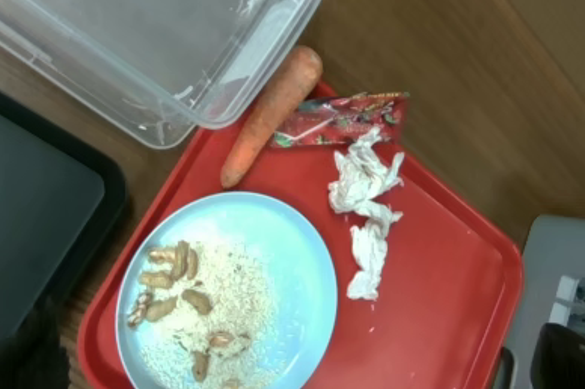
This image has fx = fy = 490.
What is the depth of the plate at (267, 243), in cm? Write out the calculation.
Actual size ≈ 18.0 cm
Edges: (116, 310), (335, 310)
Apparent size = 335 - 116 = 219 px
Depth = focal length · actual size / apparent size = 490 · 18.0 / 219 = 40.3 cm
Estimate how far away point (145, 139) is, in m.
0.373
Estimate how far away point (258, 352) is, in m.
0.407
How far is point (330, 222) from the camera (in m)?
0.450
